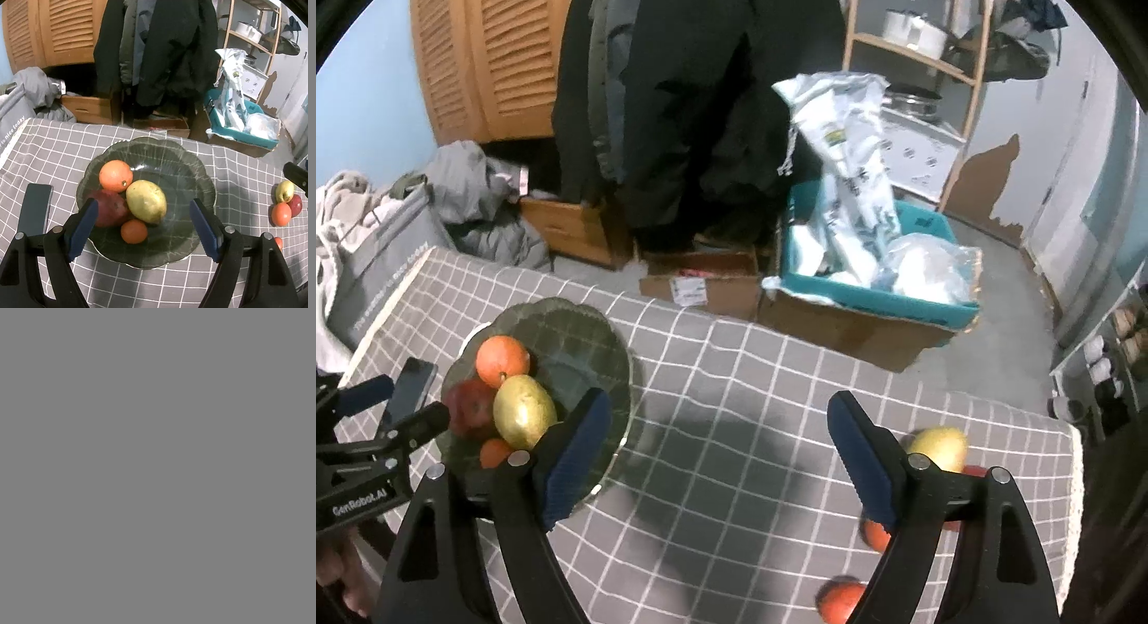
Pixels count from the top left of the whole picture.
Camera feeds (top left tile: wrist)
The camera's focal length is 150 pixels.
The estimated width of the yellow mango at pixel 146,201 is 7.7 cm.
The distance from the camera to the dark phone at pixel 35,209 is 23.6 cm.
